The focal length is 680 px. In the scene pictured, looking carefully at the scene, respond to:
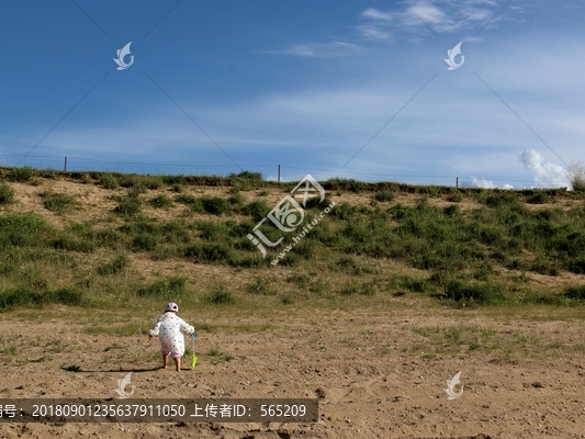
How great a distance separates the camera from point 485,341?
13.3m

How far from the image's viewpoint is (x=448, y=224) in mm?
31158

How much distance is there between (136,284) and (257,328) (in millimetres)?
7824

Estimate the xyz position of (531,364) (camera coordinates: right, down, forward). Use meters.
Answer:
(3.84, 2.34, 10.92)

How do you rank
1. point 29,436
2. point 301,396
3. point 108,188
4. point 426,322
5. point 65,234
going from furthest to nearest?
point 108,188
point 65,234
point 426,322
point 301,396
point 29,436

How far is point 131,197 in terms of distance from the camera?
3178 centimetres

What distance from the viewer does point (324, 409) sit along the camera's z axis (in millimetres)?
8407

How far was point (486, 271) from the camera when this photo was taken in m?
25.8

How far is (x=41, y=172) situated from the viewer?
108ft

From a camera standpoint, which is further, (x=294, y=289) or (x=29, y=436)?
(x=294, y=289)

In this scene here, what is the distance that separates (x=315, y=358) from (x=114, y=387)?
3.59 meters

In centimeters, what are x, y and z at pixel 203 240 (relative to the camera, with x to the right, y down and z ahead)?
(-365, 88, 2785)

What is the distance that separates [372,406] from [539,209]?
2898cm

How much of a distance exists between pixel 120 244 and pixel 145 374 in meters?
17.2

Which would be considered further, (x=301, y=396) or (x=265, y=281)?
(x=265, y=281)

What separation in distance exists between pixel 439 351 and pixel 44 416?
696cm

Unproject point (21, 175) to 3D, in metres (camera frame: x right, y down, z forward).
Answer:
(-12.81, -2.10, 32.06)

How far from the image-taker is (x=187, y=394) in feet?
29.1

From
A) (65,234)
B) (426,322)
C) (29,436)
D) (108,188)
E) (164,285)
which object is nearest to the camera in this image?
(29,436)

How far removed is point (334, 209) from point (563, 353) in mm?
20462

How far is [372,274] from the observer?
24820 mm

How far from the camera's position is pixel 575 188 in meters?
39.0

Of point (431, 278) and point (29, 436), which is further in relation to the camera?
point (431, 278)
